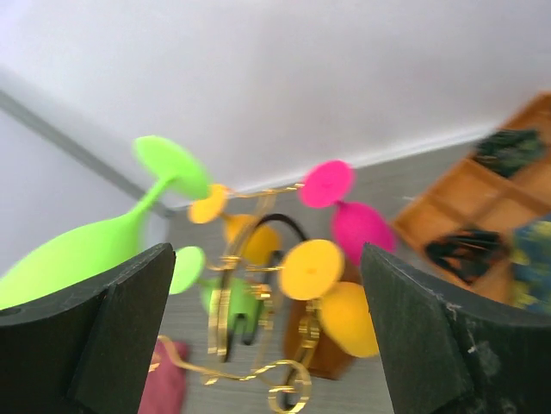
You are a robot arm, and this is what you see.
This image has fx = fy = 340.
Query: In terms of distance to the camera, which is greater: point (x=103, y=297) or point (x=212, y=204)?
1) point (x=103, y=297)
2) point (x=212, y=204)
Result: 2)
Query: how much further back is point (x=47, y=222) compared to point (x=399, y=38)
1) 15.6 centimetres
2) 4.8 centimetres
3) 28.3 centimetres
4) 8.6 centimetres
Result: 3)
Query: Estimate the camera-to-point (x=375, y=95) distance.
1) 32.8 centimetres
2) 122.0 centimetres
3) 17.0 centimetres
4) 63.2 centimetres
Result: 4)
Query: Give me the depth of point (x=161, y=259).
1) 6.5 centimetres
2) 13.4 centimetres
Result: 2)
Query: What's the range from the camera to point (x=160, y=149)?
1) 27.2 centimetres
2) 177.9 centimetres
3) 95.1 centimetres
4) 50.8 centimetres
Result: 1)
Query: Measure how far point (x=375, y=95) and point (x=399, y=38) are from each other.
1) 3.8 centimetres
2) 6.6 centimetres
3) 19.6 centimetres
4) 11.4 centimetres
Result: 4)
